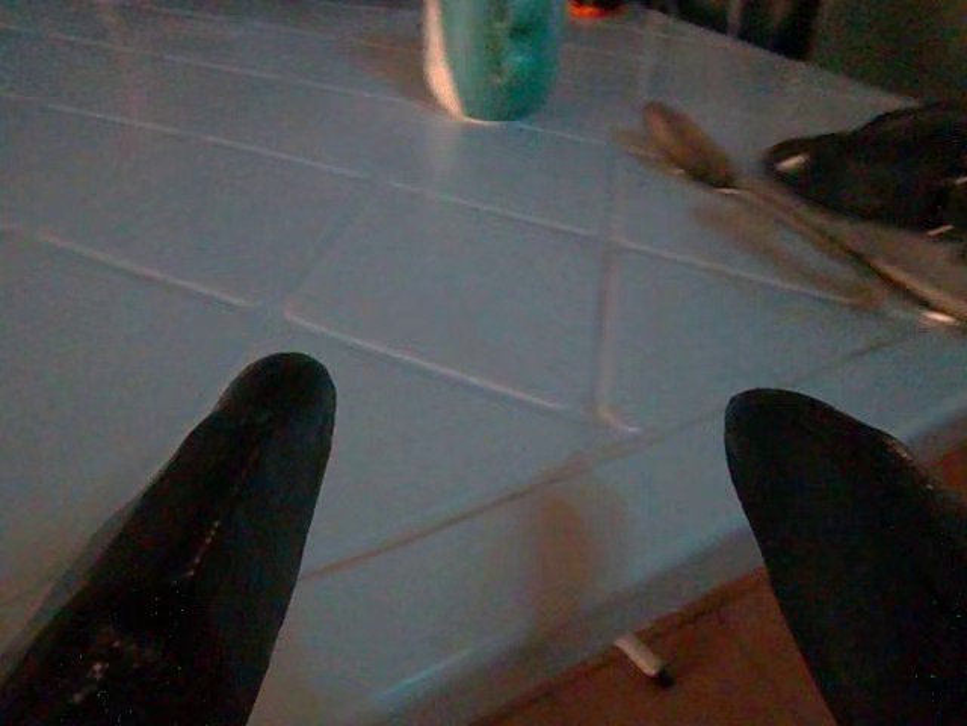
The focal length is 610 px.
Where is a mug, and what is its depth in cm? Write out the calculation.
Position in the image: (493, 55)
Endpoints: (423, 61), (556, 61)
Span in the image = 556 − 423 = 133 px
Real span ≈ 7.2 cm
Depth = focal length × real span ÷ span in the image = 610 × 7.2 ÷ 133 = 33.0 cm
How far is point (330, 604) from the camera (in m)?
0.123
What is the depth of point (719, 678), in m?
0.819
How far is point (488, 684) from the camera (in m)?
0.124
